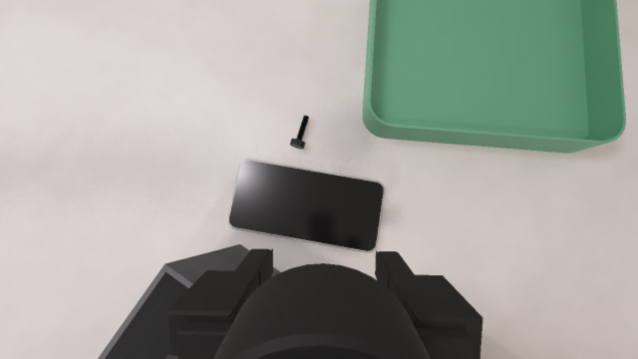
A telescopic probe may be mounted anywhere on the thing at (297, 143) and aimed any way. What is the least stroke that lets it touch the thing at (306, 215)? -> 1.9 cm.
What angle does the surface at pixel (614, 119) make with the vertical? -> 0°.
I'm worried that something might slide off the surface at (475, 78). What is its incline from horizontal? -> 0°.
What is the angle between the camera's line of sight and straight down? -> 9°.
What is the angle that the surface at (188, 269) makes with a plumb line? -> 0°.
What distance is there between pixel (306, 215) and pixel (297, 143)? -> 6.9 cm.
